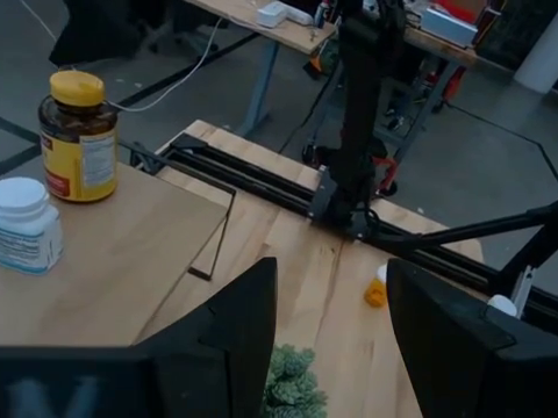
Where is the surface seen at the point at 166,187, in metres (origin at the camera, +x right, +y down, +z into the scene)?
(-0.146, -0.028, 0.505)

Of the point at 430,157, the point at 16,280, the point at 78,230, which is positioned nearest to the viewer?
the point at 16,280

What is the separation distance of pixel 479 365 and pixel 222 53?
390.3 cm

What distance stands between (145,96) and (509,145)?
391.5cm

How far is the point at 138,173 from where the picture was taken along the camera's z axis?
1.674ft

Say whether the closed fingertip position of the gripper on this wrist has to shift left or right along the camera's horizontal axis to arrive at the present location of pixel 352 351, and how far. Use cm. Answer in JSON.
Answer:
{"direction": "right", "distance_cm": 9.7}

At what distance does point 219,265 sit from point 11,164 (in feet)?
5.403

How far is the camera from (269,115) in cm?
291.9

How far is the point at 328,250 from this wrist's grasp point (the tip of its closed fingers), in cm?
62.7

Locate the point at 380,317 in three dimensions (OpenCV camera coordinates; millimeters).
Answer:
(176, 187, 637)

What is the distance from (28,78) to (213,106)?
112.2 cm

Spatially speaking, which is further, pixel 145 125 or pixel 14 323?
pixel 145 125

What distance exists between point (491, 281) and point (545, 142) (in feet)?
16.396

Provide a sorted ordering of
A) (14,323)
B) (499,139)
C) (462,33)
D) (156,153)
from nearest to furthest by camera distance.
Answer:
(14,323) → (156,153) → (462,33) → (499,139)

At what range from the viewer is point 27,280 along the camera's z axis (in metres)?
0.356

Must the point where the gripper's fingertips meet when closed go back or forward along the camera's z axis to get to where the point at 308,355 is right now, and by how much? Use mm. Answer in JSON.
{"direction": "forward", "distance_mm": 296}

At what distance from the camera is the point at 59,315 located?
1.117 feet

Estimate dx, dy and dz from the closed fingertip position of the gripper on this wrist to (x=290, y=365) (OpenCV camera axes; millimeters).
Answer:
(-6, 141, 277)

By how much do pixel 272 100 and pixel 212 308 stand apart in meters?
3.218

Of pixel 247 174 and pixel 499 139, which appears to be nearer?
pixel 247 174

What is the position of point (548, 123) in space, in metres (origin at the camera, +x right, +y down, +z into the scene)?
(3.874, -1.233, 5.145)

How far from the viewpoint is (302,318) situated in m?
0.591

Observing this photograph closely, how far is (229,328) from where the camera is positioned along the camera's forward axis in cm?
6.5

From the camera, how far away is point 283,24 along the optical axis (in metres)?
2.130

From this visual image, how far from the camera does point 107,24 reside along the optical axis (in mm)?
302

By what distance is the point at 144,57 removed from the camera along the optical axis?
3.085 m

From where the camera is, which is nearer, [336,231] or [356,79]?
[356,79]
